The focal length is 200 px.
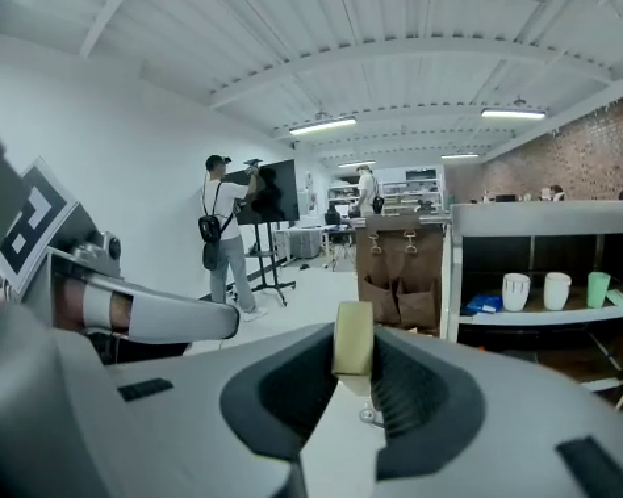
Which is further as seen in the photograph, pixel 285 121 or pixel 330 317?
pixel 285 121

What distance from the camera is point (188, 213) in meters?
2.44

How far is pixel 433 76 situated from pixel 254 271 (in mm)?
4000

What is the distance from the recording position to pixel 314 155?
4641 mm

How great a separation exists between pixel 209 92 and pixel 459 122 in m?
4.47

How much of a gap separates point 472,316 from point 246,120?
4038mm

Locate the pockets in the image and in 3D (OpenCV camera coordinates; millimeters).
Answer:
(400, 287), at (241, 111, 510)

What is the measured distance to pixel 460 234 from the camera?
0.38m

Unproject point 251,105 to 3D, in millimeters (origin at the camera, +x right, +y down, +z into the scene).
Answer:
(-1056, -2236, 2736)

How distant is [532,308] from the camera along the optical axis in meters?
0.33

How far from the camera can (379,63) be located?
166.0 cm

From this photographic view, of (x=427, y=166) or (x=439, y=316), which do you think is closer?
(x=439, y=316)

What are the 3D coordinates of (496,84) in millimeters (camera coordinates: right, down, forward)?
(2433, -2269, 1416)

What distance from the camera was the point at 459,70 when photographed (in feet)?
4.67

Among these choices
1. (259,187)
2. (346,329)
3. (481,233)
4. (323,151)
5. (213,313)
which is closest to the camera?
(346,329)

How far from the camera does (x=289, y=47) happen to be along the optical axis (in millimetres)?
1528

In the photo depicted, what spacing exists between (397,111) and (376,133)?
107.4cm

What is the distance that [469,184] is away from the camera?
3.34m
